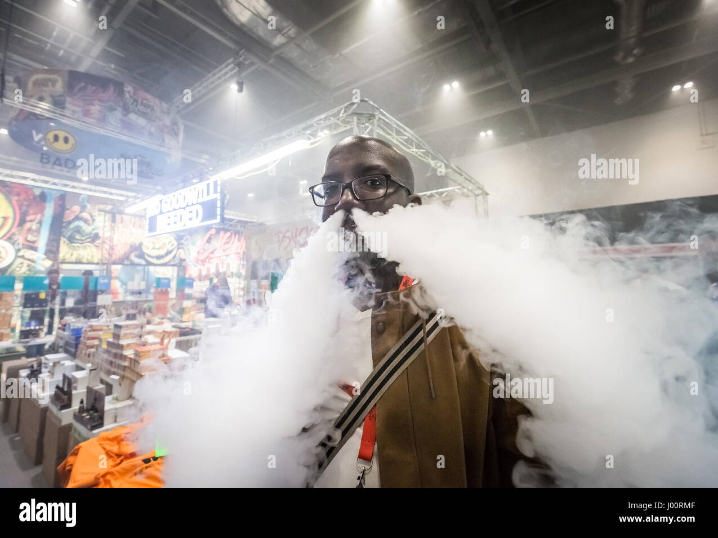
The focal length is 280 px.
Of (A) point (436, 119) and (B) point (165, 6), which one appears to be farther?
(A) point (436, 119)

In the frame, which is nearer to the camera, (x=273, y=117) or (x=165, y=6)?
(x=165, y=6)

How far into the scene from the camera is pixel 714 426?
3.15 feet

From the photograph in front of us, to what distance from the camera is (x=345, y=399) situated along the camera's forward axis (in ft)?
3.76

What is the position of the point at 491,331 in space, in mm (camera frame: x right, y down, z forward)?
(473, 224, 1012)

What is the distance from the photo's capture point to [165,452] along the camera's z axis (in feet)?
4.38

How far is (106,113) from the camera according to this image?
479 cm

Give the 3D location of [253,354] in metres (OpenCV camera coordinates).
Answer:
(-0.47, 0.38, 1.25)

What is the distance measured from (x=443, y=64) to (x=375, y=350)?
6.24m

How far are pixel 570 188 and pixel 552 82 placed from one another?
217cm

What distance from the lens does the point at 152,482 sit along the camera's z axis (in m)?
1.82

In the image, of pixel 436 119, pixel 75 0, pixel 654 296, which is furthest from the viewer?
pixel 436 119

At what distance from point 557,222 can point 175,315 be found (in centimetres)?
815

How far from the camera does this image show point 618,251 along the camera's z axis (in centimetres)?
158

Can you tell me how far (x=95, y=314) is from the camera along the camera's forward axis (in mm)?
8662

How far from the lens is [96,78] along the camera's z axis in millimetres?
4765

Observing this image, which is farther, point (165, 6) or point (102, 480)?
point (165, 6)

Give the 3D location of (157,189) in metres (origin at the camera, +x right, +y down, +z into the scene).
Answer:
(-6.77, -2.68, 9.43)

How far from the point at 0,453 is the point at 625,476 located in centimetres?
694

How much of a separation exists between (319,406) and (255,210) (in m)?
15.7

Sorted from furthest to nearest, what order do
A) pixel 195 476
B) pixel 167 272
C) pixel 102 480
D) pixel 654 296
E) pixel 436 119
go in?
pixel 167 272, pixel 436 119, pixel 102 480, pixel 654 296, pixel 195 476

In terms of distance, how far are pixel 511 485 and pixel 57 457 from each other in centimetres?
470

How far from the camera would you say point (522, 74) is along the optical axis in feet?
17.9
